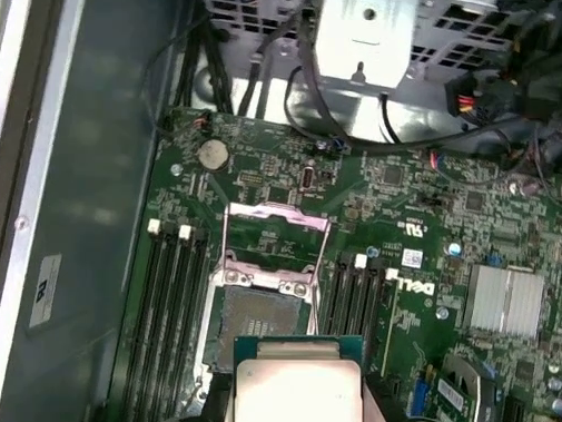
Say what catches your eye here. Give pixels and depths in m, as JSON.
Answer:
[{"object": "open socket", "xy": [255, 321], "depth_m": 0.295}, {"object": "near-square cpu", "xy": [296, 403], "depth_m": 0.146}]

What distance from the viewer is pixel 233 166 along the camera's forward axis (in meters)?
0.302

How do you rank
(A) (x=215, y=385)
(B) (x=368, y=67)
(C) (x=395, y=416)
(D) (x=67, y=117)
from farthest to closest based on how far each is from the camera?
(B) (x=368, y=67)
(D) (x=67, y=117)
(A) (x=215, y=385)
(C) (x=395, y=416)

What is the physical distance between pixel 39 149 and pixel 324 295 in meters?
0.201

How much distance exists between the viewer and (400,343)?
0.298m

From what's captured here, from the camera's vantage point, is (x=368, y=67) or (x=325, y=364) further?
(x=368, y=67)

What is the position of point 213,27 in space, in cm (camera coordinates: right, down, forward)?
(-4.9, -13.1, 31.0)

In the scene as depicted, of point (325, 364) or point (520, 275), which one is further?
point (520, 275)

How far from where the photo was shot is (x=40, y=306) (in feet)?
0.609

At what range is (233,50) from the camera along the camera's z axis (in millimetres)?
321

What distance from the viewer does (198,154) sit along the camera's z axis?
0.976 ft

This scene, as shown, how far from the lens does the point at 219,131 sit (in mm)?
303

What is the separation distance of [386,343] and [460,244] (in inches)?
3.27

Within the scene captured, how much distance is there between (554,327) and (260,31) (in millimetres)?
286

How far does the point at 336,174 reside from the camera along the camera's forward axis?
30.2cm

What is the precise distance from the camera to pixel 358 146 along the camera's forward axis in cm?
29.2

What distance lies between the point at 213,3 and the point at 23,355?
0.743ft

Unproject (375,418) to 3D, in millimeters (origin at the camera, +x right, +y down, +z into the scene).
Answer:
(27, 59, 126)
